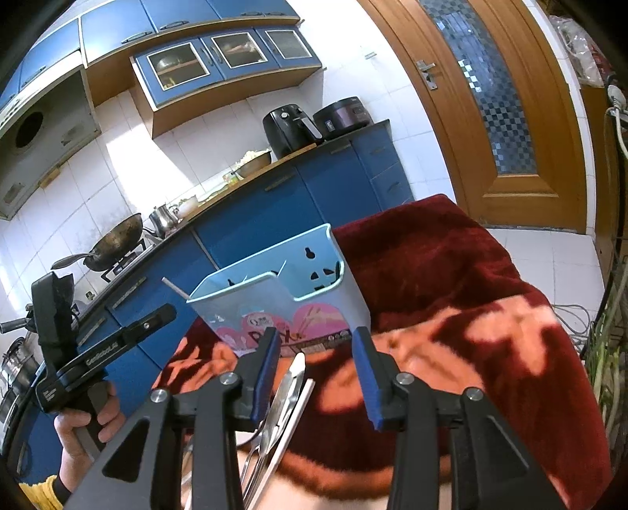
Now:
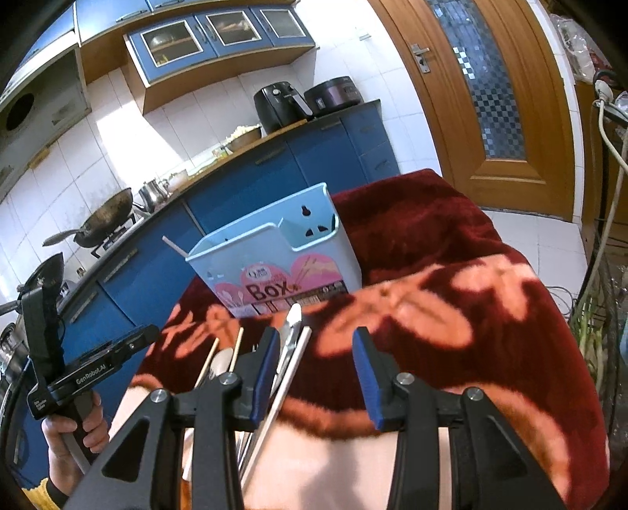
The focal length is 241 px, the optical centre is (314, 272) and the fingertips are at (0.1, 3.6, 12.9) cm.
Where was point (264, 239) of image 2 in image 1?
[264, 288]
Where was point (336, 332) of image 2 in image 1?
[341, 386]
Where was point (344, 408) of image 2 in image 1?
[344, 469]
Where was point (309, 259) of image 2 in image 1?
[312, 309]
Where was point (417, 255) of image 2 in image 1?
[429, 298]
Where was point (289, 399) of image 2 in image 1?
[288, 454]
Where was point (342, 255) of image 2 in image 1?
[347, 303]
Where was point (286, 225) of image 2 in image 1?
[289, 270]
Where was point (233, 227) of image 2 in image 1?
[236, 268]
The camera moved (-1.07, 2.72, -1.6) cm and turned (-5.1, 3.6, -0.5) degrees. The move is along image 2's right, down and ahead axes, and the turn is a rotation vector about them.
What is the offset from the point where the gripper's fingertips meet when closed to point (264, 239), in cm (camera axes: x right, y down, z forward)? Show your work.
Match in image 1: (264, 288)
Lens distortion: small
With the camera's turn undone = (264, 288) rotated by (5.1, -3.6, 0.5) degrees = (248, 266)
Disparity in y = 266 − 239 = 27 px
Pixels from centre = 266 − 272 = -6 px
Depth = (focal length × move down − pixels from centre × move ahead) ÷ disparity = (241 × 2.72 − (-6) × (-1.6)) ÷ 27 = (655.52 − 9.6) ÷ 27 = 645.92 ÷ 27 = 23.9 cm
Right of the camera = (x − centre x) × depth ÷ focal length = (264 − 314) × 23.9 ÷ 241 = -5.0 cm
Down from the camera = (y − centre y) × depth ÷ focal length = (239 − 272) × 23.9 ÷ 241 = -3.3 cm
From the fingertips = (right, down, depth) − fingertips = (-5.0, -3.3, 23.9) − (0.1, 3.6, 12.9) = (-5.1, -6.9, 11.0) cm
Between the fingers? no
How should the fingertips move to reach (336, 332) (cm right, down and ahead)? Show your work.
Match in image 1: (341, 386)
Lens distortion: too large to triangulate
Estimated depth ≈ 22.2 cm
Right of the camera ≈ 2.1 cm
Down from the camera ≈ 5.7 cm
From the fingertips = (right, down, depth) − fingertips = (2.1, 5.7, 22.2) − (0.1, 3.6, 12.9) = (2.0, 2.1, 9.3) cm
Between the fingers? no
